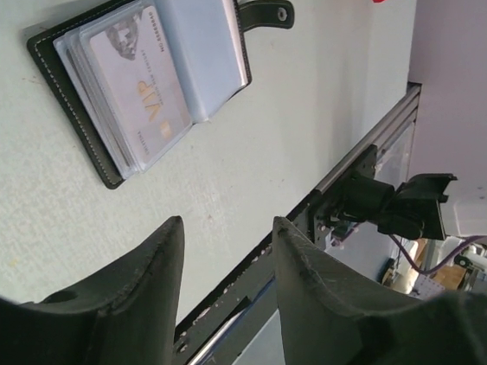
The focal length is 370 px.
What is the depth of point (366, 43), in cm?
49.4
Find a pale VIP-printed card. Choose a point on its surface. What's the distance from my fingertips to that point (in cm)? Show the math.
Where the fingertips would meet: at (227, 225), depth ≈ 14.9 cm
Pale VIP-printed card: at (128, 47), depth ≈ 21.8 cm
Ahead = object depth - fingertip depth = 21.8 - 14.9 = 6.9 cm
Right of the fingertips ≈ -5.9 cm
Down from the fingertips ≈ -9.6 cm
Total distance = sqrt(ahead^2 + right^2 + down^2) = sqrt(6.9^2 + (-5.9)^2 + (-9.6)^2) = 13.2 cm
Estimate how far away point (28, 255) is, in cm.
22.6
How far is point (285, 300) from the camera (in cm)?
10.4
